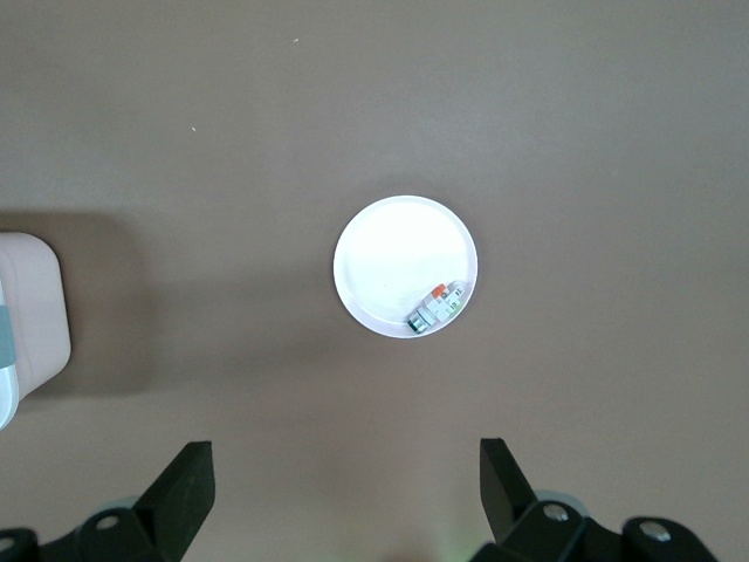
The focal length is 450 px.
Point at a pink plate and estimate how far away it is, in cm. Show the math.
Pixel: (392, 264)
Opposite edges: (332, 267), (476, 267)
Span in pixels = 476 - 332 = 144 px
Actual span ~ 18.7 cm
Depth = focal length * actual span / span in pixels = 450 * 18.7 / 144 = 58.4 cm
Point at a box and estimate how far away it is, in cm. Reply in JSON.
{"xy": [29, 310], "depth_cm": 52.1}
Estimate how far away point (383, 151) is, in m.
0.574
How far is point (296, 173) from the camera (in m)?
0.579
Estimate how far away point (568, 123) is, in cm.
56.7
